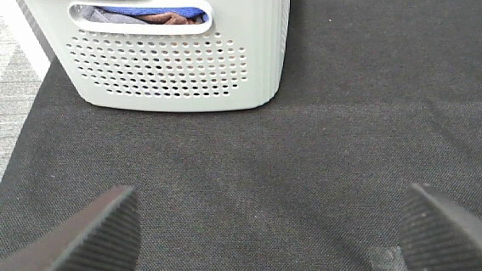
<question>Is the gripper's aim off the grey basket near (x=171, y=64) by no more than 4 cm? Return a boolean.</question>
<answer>false</answer>
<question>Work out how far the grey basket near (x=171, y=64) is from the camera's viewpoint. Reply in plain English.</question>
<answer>The z-distance from the camera to the grey basket near (x=171, y=64) is 40.6 cm.</answer>
